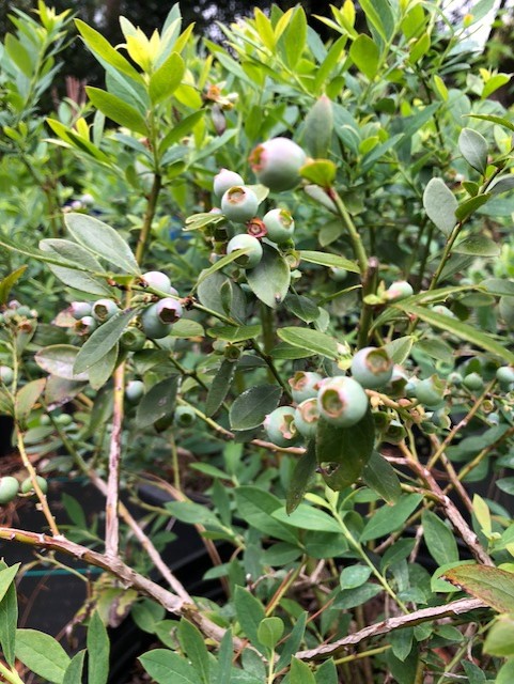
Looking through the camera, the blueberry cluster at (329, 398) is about 7 inches away.
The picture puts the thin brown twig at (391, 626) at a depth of 9 inches.
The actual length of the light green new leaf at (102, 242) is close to 1 inch.
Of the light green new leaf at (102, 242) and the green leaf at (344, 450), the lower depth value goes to the green leaf.
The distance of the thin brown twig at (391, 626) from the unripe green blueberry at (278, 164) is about 6 inches.
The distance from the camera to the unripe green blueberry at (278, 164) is 7 inches.
